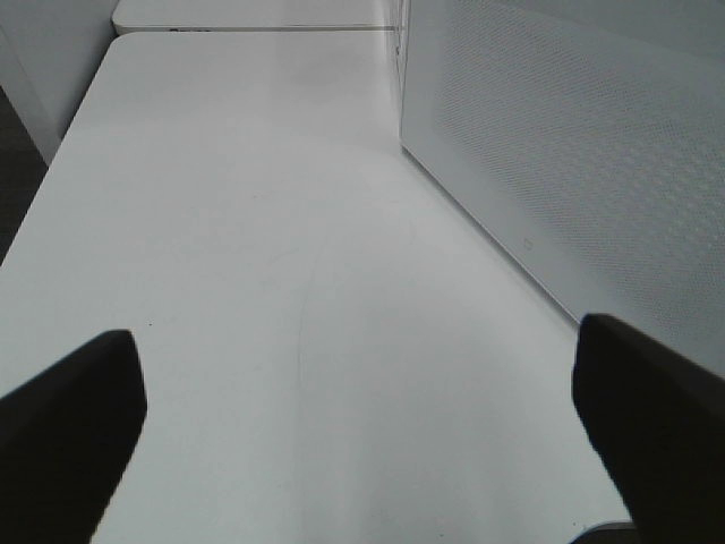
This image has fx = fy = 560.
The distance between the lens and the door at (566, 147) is 35.2 centimeters.
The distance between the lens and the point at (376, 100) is 60.8 centimeters.
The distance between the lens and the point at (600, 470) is 35.5 centimeters.
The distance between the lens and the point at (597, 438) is 11.6 centimeters.
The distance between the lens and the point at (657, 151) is 29.6 centimeters.
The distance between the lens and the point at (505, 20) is 35.5 centimeters.
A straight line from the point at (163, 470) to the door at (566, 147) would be 32.4 centimeters long.
